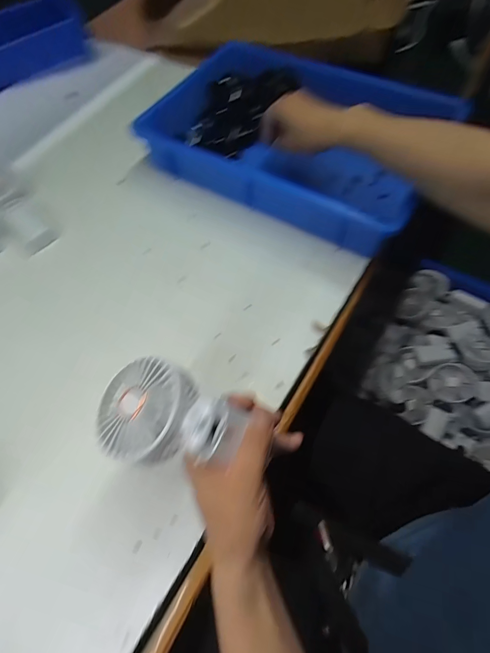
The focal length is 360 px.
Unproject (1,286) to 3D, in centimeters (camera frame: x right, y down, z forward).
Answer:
(-36.5, -5.9, 53.4)

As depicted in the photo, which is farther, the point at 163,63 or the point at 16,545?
the point at 163,63

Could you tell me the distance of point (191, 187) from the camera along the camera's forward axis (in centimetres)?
58.8

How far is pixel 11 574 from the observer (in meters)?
0.448

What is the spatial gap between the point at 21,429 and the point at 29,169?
782 mm

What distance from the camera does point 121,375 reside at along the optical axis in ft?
1.035

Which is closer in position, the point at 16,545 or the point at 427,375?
the point at 16,545

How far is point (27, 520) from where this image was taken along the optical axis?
1.611 feet

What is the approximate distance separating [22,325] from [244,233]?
36.6 centimetres

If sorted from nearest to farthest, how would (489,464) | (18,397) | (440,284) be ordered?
(18,397) → (489,464) → (440,284)

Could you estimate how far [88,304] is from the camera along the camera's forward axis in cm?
55.0

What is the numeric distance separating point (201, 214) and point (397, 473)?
50.9 cm

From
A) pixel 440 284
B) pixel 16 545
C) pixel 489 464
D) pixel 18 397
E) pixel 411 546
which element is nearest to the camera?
pixel 411 546

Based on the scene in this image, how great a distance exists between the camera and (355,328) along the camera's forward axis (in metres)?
0.865

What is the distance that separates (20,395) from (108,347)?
0.148 meters

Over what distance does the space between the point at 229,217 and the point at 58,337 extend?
1.067 ft

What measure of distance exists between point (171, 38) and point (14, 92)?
1.324 ft

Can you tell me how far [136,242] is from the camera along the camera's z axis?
56.6 centimetres

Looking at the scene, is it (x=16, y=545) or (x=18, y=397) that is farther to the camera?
(x=18, y=397)

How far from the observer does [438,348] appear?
83.3cm

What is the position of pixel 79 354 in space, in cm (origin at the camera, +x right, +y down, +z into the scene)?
(-25.9, 4.5, 55.8)

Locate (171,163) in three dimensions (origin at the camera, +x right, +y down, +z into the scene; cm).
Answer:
(-11.8, -26.1, 57.1)

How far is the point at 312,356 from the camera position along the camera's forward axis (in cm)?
44.8
